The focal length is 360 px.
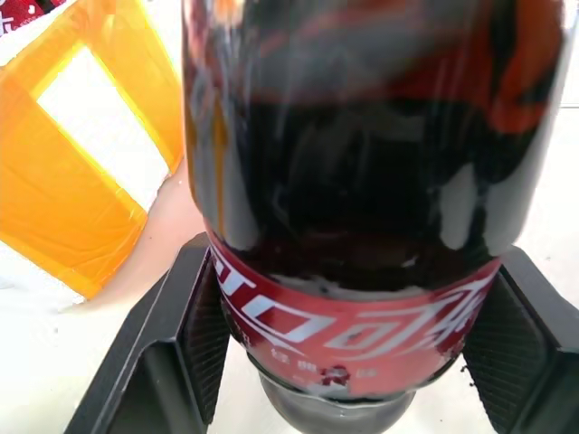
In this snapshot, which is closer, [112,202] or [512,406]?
[512,406]

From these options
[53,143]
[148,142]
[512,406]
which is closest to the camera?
[512,406]

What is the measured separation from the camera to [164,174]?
0.707 ft

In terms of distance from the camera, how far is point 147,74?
0.638 ft

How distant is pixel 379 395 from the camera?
62 mm

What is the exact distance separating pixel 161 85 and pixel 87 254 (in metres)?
0.10

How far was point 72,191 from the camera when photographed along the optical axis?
155mm

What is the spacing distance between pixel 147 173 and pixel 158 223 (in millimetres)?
29

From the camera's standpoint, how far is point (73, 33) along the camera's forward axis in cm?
15.0

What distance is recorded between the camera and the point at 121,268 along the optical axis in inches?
7.46

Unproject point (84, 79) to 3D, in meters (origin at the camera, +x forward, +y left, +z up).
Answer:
(0.157, 0.089, 0.061)

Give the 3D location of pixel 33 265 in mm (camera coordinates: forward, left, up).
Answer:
(145, 104, -20)

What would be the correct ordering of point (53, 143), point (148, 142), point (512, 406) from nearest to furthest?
point (512, 406) → point (53, 143) → point (148, 142)

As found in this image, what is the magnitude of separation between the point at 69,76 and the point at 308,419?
0.16 m

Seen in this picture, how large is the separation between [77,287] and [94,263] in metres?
0.01

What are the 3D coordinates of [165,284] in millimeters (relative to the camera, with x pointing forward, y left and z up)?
(64, 22, -12)

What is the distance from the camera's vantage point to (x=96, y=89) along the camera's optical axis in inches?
6.45

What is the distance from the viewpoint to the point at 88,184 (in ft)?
0.54

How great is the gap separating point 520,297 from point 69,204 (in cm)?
16.5

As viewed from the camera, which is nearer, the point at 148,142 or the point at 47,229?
the point at 47,229

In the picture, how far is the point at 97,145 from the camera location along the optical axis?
16.7cm
